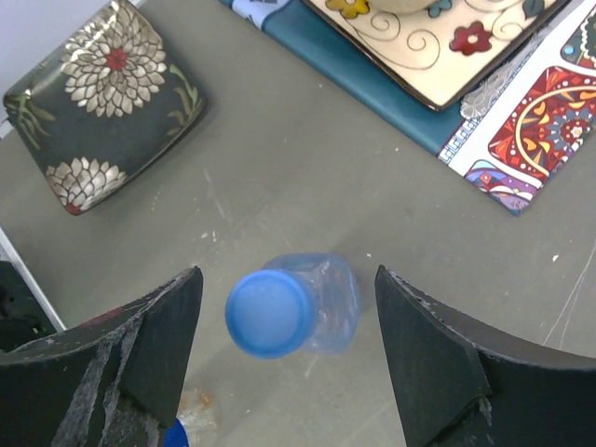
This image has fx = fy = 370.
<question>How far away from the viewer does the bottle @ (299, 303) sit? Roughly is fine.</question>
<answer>5 inches.</answer>
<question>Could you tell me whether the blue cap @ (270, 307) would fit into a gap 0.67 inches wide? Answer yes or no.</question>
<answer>No.</answer>
